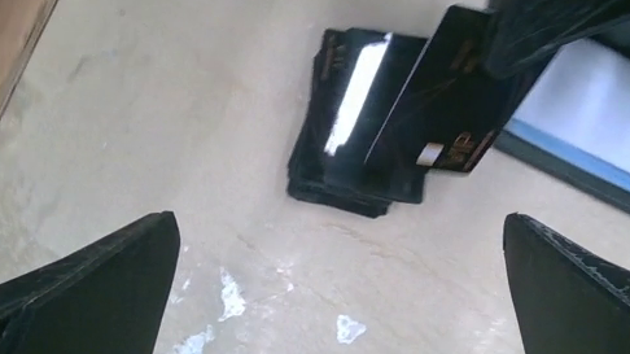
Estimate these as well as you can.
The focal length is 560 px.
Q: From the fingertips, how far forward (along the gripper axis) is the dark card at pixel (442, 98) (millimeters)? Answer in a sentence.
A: The fingertips would come level with the dark card at pixel (442, 98) after a forward move of 84 mm.
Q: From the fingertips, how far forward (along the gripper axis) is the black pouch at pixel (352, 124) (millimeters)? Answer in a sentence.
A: The fingertips would come level with the black pouch at pixel (352, 124) after a forward move of 127 mm.
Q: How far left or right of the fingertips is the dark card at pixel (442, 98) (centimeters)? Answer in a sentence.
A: The lateral move that lines the hand up with the dark card at pixel (442, 98) is 3.9 cm to the right.
